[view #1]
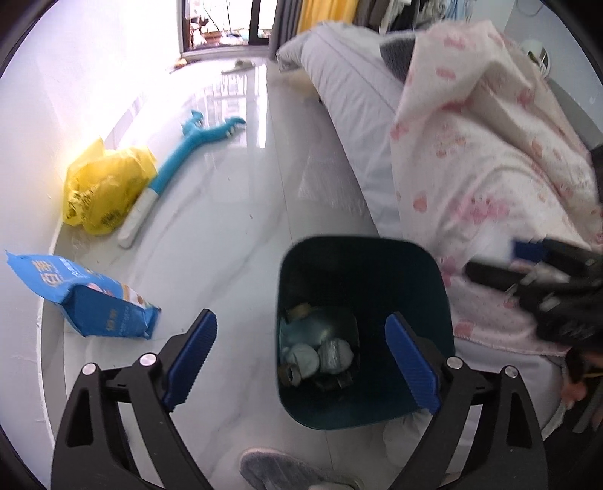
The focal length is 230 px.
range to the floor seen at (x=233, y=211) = 617 mm
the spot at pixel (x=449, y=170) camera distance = 243 mm
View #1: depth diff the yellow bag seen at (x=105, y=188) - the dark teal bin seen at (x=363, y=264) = 91 mm
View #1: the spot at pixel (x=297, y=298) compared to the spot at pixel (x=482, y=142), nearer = The spot at pixel (x=482, y=142)
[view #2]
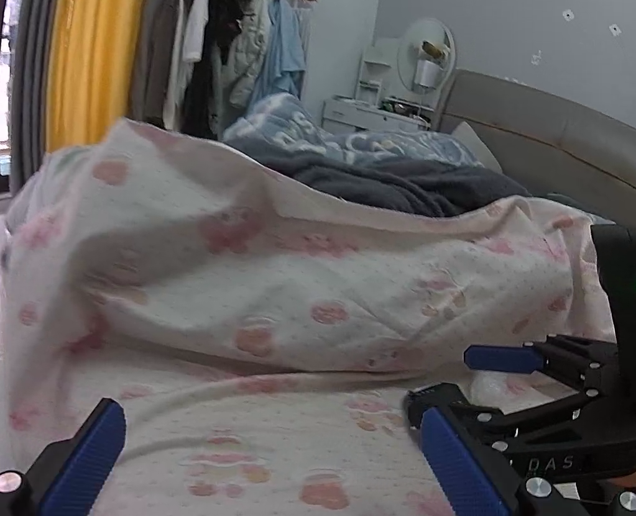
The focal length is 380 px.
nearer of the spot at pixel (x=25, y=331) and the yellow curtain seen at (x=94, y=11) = The spot at pixel (x=25, y=331)
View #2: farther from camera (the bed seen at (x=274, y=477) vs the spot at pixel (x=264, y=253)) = The spot at pixel (x=264, y=253)
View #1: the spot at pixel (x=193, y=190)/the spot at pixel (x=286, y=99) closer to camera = The spot at pixel (x=193, y=190)
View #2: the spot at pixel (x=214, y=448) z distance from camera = 221 mm
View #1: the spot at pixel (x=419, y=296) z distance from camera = 311 mm
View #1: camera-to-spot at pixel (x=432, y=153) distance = 267 mm
